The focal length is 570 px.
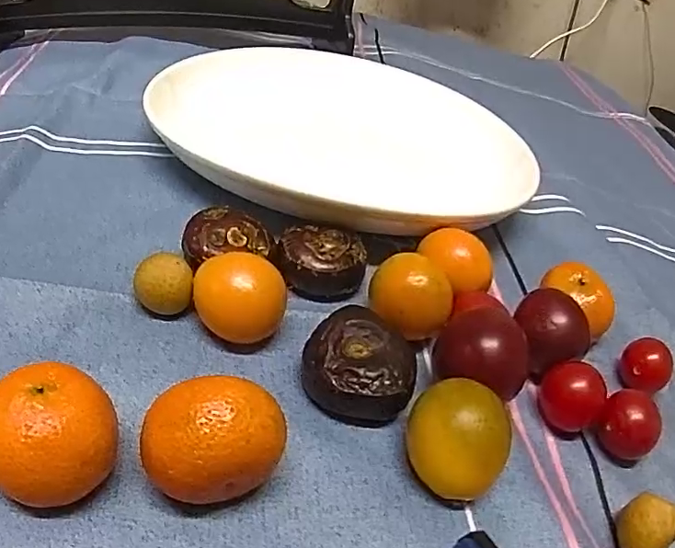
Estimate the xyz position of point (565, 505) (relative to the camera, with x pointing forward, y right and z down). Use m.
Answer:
(0.198, 0.094, 0.085)

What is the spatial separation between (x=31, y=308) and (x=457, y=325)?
0.569 feet

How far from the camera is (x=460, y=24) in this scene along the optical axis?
1.196 metres

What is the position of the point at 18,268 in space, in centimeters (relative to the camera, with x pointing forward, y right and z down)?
(22.8, -14.3, -0.7)

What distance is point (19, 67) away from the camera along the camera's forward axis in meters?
0.419

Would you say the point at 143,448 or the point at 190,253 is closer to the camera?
the point at 143,448

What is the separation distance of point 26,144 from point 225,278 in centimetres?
20.1

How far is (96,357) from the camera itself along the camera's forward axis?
200 mm

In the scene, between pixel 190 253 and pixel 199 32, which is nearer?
pixel 190 253

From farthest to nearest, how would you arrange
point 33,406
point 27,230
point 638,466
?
point 27,230, point 638,466, point 33,406

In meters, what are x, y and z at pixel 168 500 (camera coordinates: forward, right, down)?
(0.163, -0.052, 0.072)

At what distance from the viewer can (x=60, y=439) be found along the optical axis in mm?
137

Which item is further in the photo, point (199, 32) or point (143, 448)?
point (199, 32)

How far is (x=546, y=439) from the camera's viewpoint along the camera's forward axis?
0.225 metres

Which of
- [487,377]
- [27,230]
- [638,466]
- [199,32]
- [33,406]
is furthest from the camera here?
[199,32]

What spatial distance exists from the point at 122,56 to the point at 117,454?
0.402 meters

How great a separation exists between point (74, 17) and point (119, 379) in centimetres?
43.3

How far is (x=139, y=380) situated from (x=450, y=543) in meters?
0.127

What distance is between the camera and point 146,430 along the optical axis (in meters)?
0.149

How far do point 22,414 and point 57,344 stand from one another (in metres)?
0.070

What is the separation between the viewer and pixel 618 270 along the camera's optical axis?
1.120 ft

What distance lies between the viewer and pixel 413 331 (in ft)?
0.773

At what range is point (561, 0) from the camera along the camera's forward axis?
3.802 ft
